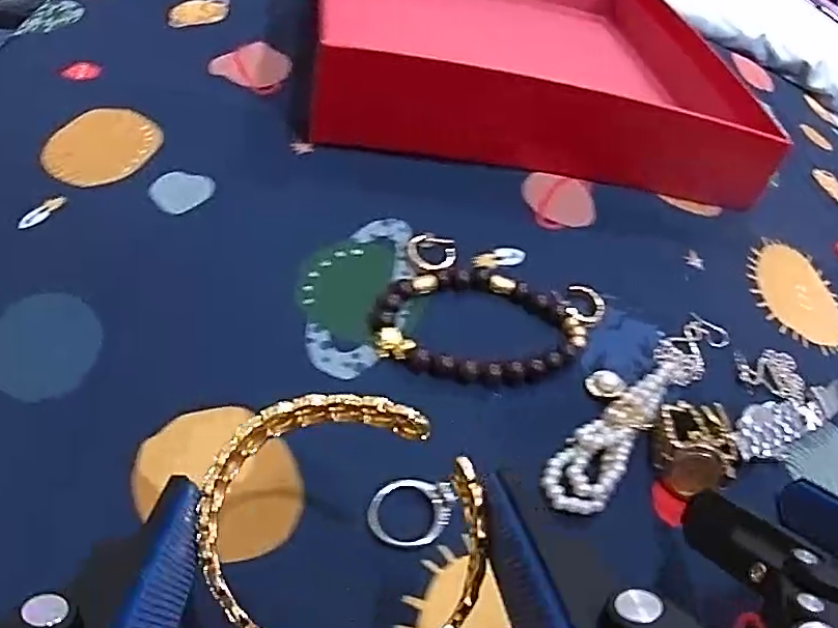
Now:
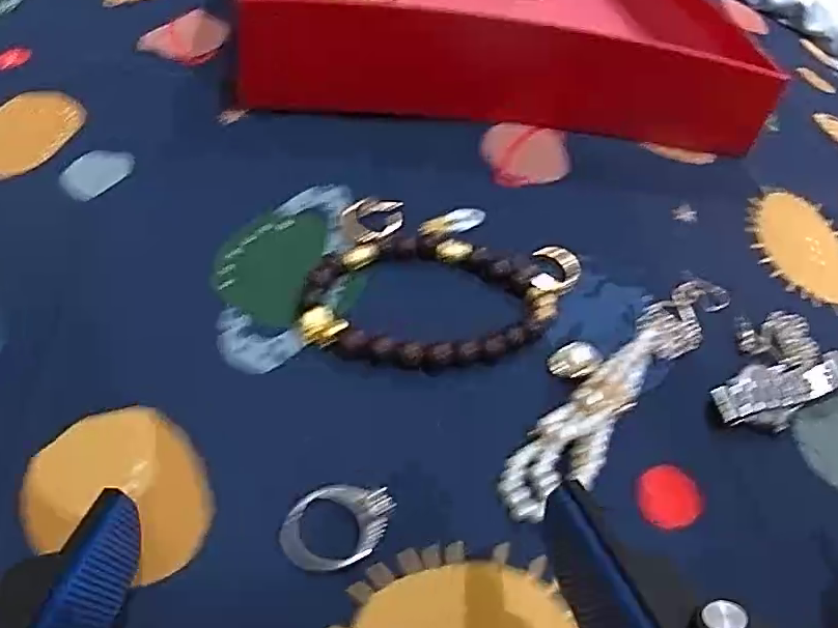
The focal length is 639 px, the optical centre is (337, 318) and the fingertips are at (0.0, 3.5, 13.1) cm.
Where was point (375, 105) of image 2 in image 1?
[430, 148]
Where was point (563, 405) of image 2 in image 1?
[595, 420]
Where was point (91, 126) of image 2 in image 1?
[168, 146]
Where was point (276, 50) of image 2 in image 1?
[344, 90]
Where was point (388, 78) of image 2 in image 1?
[445, 125]
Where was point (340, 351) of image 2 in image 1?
[410, 365]
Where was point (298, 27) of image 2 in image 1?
[366, 71]
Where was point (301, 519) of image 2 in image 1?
[381, 505]
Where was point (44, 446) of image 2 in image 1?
[148, 437]
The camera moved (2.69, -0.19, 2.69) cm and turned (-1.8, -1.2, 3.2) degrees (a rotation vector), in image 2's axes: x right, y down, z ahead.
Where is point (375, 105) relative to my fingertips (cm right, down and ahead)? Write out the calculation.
Match in image 1: (430, 148)
Lens distortion: small
Corrected for the turn = (430, 148) rotated by (1.8, 1.2, -3.2) degrees = (434, 120)
Disparity in x = 434 − 375 = 59 px
Pixels from centre = 434 − 337 = 97 px
Depth = (focal length × move right − pixels from centre × move ahead) ÷ disparity = (639 × 2.69 − 97 × 2.69) ÷ 59 = (1718.91 − 260.93) ÷ 59 = 1457.98 ÷ 59 = 24.7 cm
Right of the camera ≈ 1.5 cm
Down from the camera ≈ -8.6 cm
From the fingertips = (right, down, depth) − fingertips = (1.5, -8.6, 24.7) − (0.0, 3.5, 13.1) = (1.5, -12.1, 11.6) cm
Would the fingertips close on that exact spot? no
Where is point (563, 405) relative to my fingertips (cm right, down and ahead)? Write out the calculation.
Match in image 1: (595, 420)
Lens distortion: too large to triangulate
Depth by eye ≈ 17.0 cm
Right of the camera ≈ 6.3 cm
Down from the camera ≈ 2.4 cm
From the fingertips = (right, down, depth) − fingertips = (6.3, 2.4, 17.0) − (0.0, 3.5, 13.1) = (6.3, -1.1, 3.9) cm
Would the fingertips close on that exact spot? no
